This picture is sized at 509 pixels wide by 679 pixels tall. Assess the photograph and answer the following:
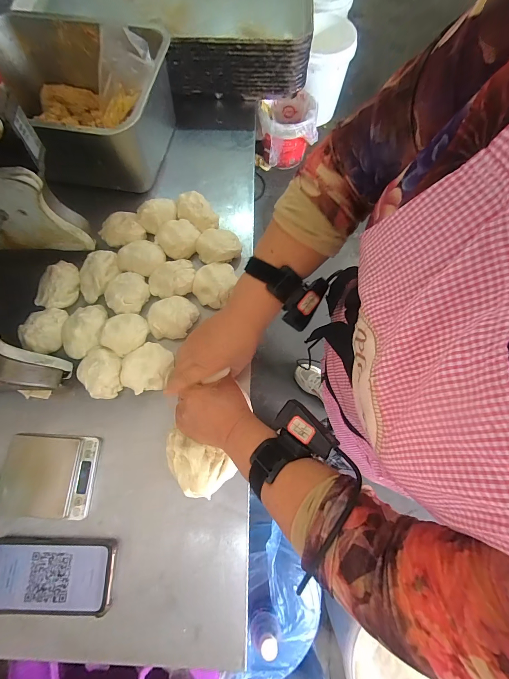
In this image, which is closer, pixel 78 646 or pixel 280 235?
pixel 280 235

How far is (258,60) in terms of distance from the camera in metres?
0.583

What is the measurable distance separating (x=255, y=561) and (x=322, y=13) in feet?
8.144

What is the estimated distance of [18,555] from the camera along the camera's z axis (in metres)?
0.401

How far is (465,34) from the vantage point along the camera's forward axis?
192 mm

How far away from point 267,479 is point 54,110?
788 millimetres

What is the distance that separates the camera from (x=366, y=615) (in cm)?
24.1

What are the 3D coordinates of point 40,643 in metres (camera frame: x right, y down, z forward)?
(-0.261, 0.368, 0.379)

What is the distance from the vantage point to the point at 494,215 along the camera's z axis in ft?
0.583

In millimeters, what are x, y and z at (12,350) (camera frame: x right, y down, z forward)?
(-306, 12, 377)

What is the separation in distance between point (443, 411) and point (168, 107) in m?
0.667

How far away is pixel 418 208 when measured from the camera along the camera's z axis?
21.4 cm

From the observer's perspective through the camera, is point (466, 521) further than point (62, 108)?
No

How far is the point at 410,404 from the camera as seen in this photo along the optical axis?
21.1 centimetres

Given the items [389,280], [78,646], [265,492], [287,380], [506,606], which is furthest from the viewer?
[287,380]

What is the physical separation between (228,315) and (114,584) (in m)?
0.375

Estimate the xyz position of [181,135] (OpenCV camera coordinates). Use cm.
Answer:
(-15.5, -42.8, 61.8)

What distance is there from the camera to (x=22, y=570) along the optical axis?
0.397 m

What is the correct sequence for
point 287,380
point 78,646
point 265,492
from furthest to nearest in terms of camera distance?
point 287,380
point 78,646
point 265,492

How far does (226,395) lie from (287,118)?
1695 mm

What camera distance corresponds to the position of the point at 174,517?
0.426 m

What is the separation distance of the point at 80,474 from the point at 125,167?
0.493 metres

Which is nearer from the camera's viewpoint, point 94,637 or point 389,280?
point 389,280
